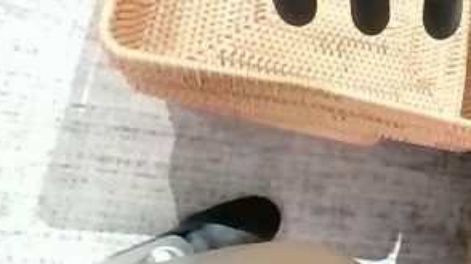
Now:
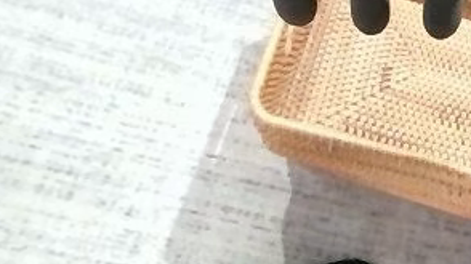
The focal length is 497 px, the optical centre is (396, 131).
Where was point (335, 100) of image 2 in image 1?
[207, 33]
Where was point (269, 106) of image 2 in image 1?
[127, 41]
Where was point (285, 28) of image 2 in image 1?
out of view
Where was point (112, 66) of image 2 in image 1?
out of view
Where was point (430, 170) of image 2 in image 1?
[307, 96]
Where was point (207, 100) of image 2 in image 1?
[65, 44]
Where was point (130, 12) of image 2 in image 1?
out of view
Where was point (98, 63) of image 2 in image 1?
out of view
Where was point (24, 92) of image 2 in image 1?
out of view
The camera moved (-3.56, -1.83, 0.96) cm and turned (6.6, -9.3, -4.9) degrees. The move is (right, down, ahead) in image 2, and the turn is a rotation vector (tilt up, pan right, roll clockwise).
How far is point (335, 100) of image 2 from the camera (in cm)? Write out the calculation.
Match in image 1: (207, 33)
Lens distortion: small
Without the rotation = (207, 33) rotated by (-6.6, 9.3, 4.9) degrees = (303, 83)
Disparity in x = 303 − 335 = -32 px
Pixels from centre = 303 − 396 = -93 px
Depth = (focal length × move right − pixels from centre × move ahead) ÷ disparity = (497 × (-3.56) − (-93) × 0.96) ÷ (-32) = (-1769.32 − (-89.28)) ÷ (-32) = -1680.04 ÷ (-32) = 52.5 cm
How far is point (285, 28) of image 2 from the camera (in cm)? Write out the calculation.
Match in image 1: out of view, so can't triangulate
Depth by eye ≈ 45.0 cm
